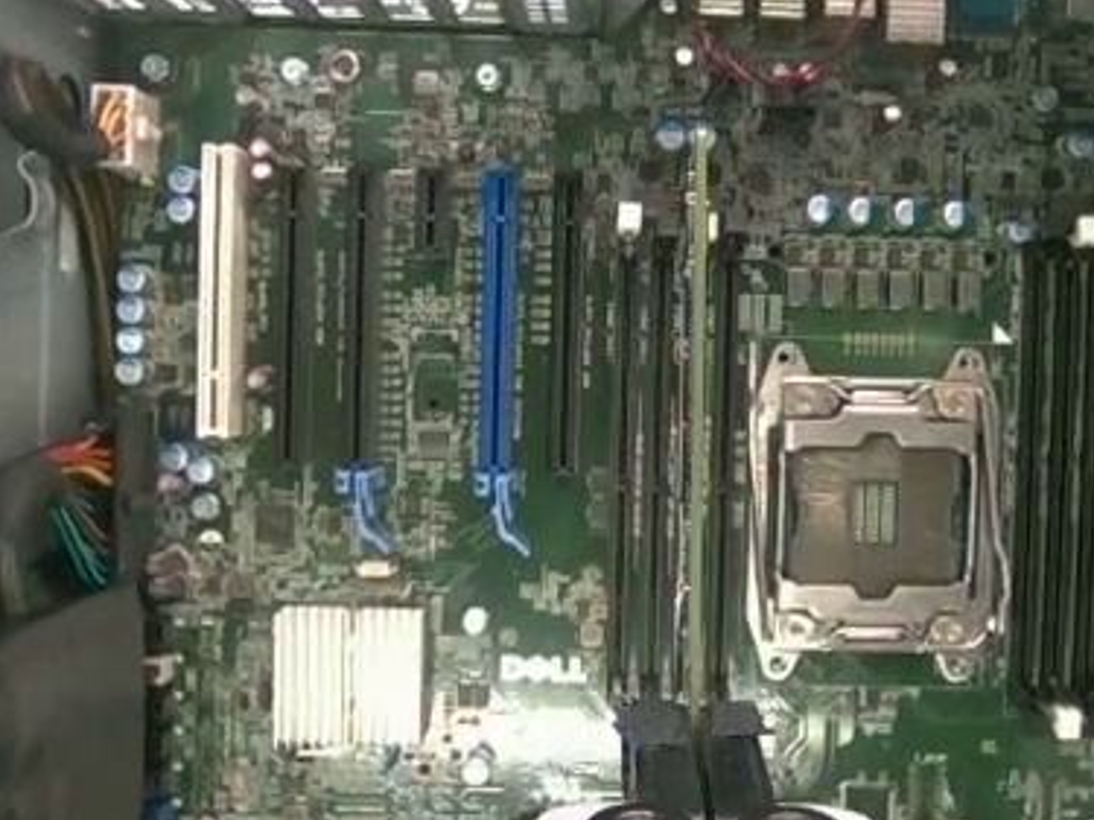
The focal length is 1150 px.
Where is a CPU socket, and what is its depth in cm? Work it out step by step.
Position in the image: (873, 509)
Opposite edges: (876, 380), (876, 652)
Span in the image = 652 - 380 = 272 px
Actual span ≈ 8.4 cm
Distance = focal length * actual span / span in the image = 1150 * 8.4 / 272 = 35.5 cm
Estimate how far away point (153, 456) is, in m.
0.343
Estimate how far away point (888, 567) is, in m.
0.355
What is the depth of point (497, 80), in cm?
35.0
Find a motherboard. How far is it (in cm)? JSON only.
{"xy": [582, 377], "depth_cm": 35.3}
